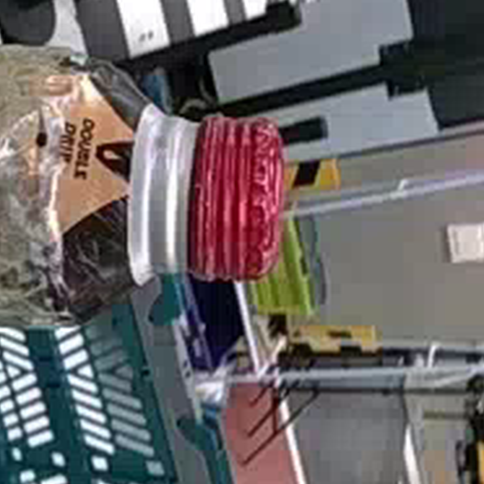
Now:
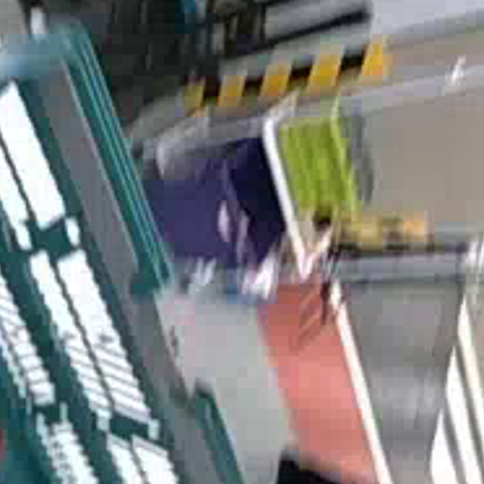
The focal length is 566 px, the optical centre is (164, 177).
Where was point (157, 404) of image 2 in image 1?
[162, 442]
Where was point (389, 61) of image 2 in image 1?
[340, 175]
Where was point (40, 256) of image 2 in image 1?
hidden
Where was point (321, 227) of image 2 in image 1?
[275, 336]
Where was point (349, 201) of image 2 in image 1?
[304, 305]
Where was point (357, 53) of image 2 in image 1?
[311, 167]
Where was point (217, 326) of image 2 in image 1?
hidden
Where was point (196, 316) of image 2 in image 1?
hidden
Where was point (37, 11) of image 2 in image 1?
hidden
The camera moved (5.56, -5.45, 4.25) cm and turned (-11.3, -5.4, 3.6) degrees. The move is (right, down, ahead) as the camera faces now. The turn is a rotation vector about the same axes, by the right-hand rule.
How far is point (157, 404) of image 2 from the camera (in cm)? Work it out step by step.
Match in image 1: (162, 442)
Lens distortion: small
Without the rotation = (162, 442) rotated by (11.3, 5.4, -3.6) degrees = (226, 315)
Disparity in y = 315 - 404 = -89 px
Pixels from centre = 315 - 177 = 138 px
Depth = (focal length * move down - pixels from centre * move ahead) / disparity = (566 * (-5.45) - 138 * 4.25) / (-89) = (-3084.7 - 586.5) / (-89) = -3671.2 / (-89) = 41.2 cm
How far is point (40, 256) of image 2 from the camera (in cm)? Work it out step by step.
Match in image 1: hidden, so can't triangulate
Depth ≈ 41.5 cm
